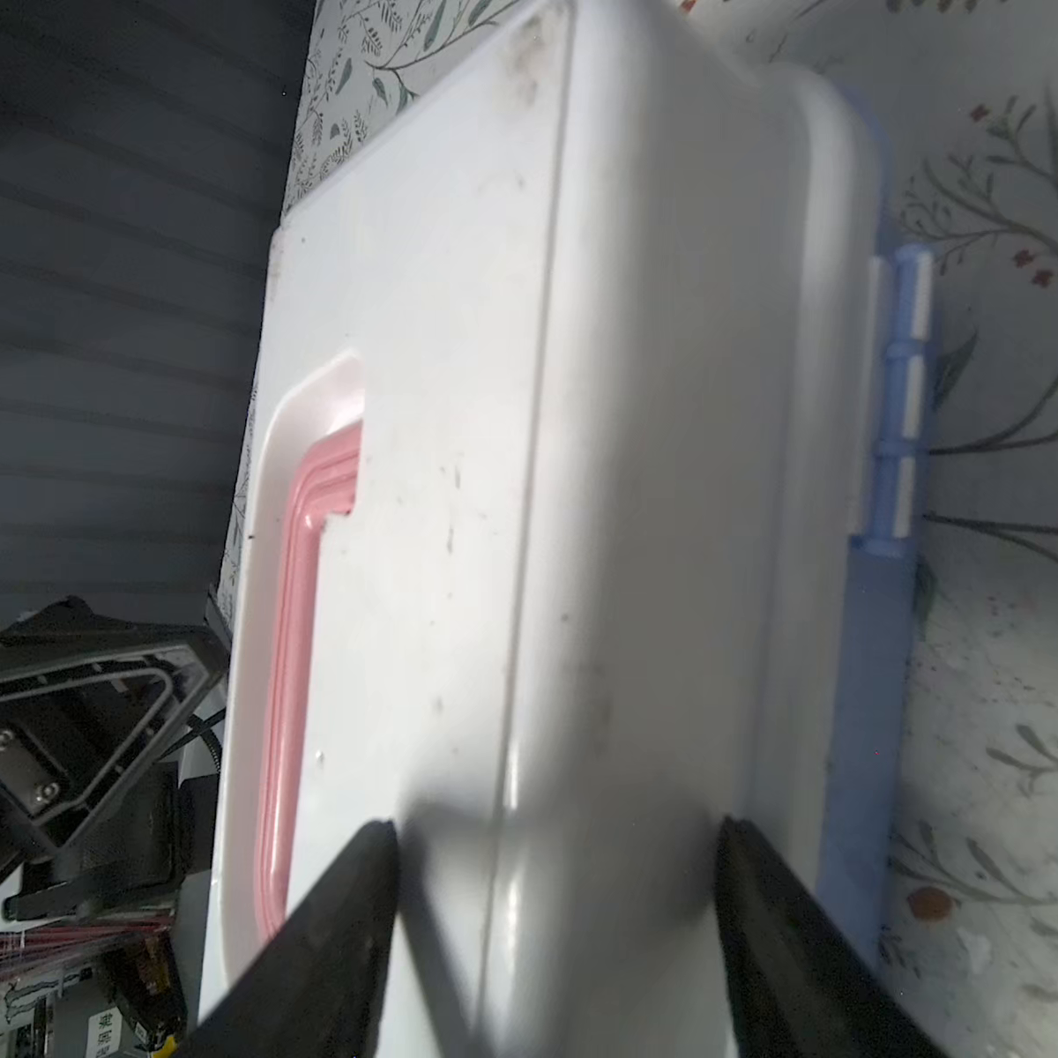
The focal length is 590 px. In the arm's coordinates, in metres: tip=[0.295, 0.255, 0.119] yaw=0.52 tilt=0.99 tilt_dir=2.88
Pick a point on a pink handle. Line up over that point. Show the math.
Pink handle: at (323, 494)
Where the gripper would land: (555, 855)
Error right in the image ≈ -0.058 m
Error up in the image ≈ 0.061 m
Image right, in the arm's axes = (cos(yaw), sin(yaw)) = (cos(0.52), sin(0.52)) = (0.868, 0.497)
Image up, in the arm's axes = (-sin(yaw), cos(yaw)) = (-0.497, 0.868)
Move = error right × image right + error up × image up = -0.058 × (0.868, 0.497) + 0.061 × (-0.497, 0.868) = (-0.081, 0.024) m
Goal = tip + move = (0.295, 0.255) + (-0.081, 0.024) = (0.214, 0.279) m
Length of the move = √((-0.081)² + 0.024²) = 0.084 m
Lined up already (within 0.02 m)? 0.084 ≥ 0.02, so no
